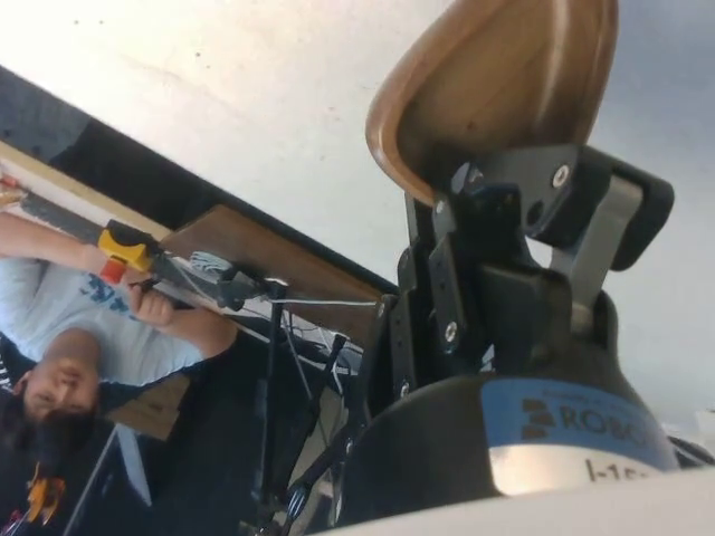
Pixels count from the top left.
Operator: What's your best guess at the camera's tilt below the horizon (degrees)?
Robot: 17 deg
